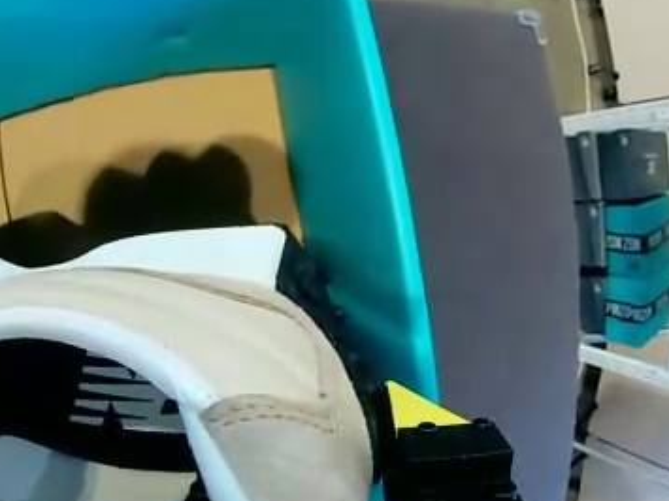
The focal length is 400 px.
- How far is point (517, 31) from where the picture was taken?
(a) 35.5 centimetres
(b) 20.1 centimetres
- a
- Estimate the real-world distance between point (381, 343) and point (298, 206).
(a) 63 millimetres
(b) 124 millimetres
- b
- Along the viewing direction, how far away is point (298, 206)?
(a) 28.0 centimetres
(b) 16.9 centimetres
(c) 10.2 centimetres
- a
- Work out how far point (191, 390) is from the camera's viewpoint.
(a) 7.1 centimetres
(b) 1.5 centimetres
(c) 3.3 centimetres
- a
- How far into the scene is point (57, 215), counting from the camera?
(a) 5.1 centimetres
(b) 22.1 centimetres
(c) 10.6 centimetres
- b
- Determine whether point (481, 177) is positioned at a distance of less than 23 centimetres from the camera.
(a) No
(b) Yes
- a
